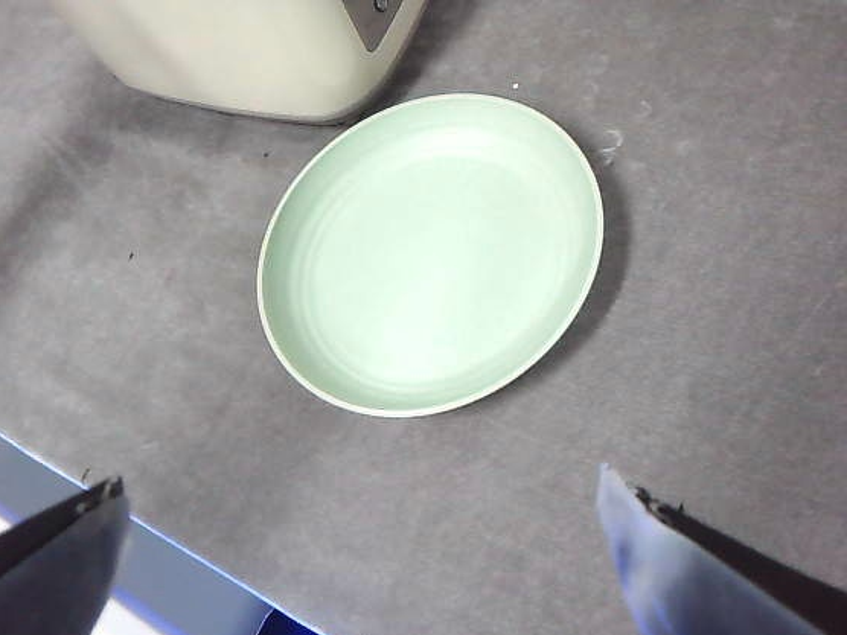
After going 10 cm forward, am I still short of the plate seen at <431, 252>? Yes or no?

Yes

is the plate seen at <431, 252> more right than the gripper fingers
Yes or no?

Yes

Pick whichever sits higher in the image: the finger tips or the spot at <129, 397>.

The spot at <129, 397>

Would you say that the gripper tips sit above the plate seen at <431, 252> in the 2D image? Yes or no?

No

